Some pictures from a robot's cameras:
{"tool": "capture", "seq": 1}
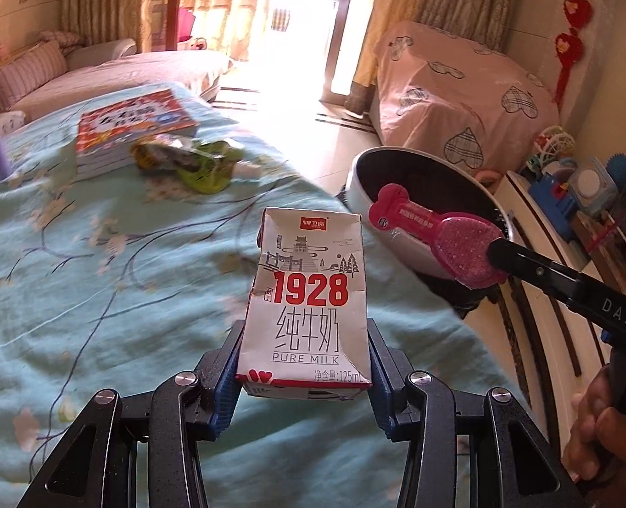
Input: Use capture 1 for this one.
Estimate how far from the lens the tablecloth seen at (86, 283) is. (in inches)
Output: about 6.5 inches
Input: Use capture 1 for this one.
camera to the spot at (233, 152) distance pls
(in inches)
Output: about 10.9 inches
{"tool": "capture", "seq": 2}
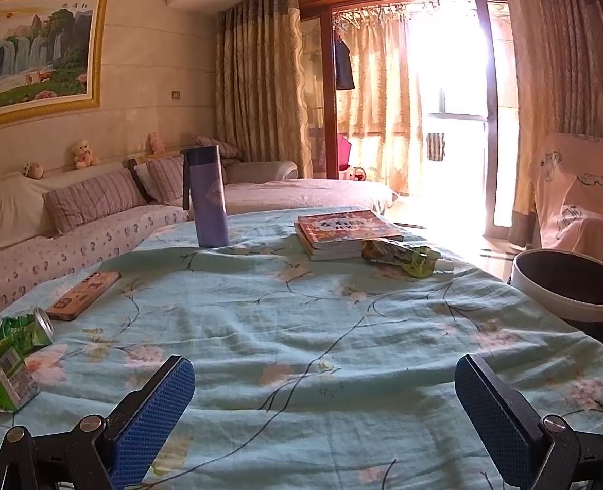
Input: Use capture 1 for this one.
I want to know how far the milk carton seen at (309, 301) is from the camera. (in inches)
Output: about 4.3 inches
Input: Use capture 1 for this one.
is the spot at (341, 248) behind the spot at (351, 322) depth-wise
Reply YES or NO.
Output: YES
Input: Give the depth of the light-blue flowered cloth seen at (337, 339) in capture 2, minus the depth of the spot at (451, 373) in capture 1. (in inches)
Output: 5.2 inches
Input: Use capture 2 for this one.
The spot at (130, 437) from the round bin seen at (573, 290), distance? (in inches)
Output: about 23.4 inches
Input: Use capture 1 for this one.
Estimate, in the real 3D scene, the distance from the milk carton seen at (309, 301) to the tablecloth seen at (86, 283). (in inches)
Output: about 7.2 inches
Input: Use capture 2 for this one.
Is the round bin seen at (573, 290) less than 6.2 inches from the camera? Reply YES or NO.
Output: NO
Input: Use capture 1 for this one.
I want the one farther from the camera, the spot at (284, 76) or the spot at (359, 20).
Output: the spot at (284, 76)
